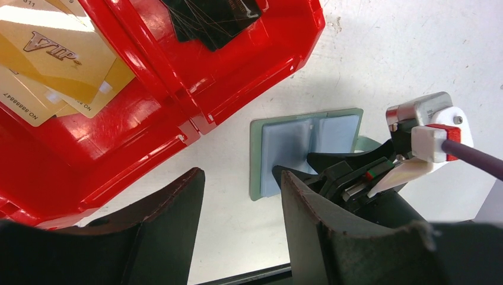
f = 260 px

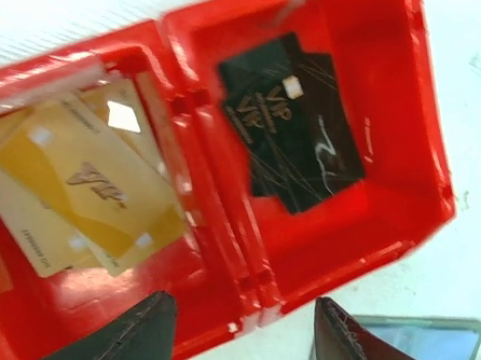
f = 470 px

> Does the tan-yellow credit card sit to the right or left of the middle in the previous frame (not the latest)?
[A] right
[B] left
B
